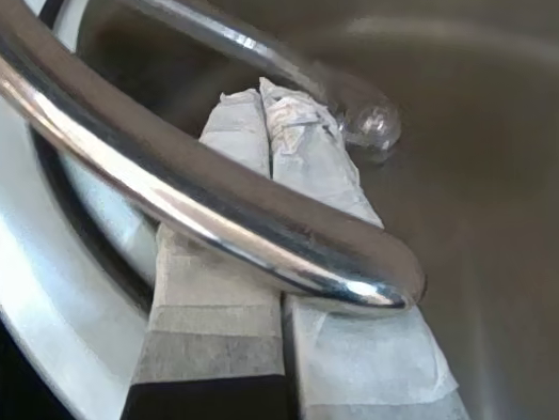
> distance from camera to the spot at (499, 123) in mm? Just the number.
315
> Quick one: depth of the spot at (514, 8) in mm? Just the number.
332
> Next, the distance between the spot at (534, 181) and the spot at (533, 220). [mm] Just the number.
20
